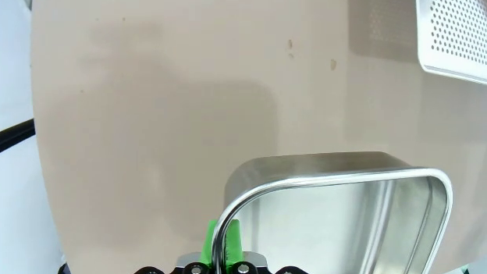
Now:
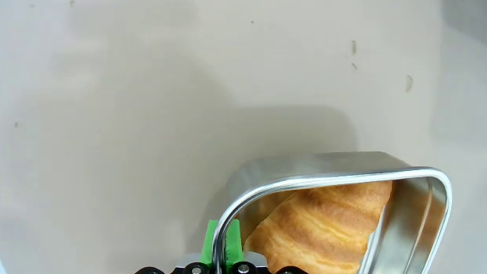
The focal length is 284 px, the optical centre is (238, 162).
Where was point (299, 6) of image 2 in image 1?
[255, 22]
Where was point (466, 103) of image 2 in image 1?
[386, 77]
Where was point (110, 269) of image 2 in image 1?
[135, 194]
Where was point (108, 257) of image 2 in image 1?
[135, 184]
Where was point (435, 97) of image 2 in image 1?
[356, 73]
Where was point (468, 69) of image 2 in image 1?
[385, 52]
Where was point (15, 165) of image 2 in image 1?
[77, 118]
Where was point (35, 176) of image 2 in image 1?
[91, 125]
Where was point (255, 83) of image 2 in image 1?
[230, 66]
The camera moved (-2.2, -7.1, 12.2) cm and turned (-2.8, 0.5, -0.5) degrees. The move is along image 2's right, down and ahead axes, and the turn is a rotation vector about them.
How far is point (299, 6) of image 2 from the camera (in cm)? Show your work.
Match in image 1: (255, 22)
Lens distortion: too large to triangulate
Depth by eye ≈ 16.1 cm
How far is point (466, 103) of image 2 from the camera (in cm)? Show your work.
Match in image 1: (386, 77)
Lens distortion: too large to triangulate
Depth by eye ≈ 20.3 cm
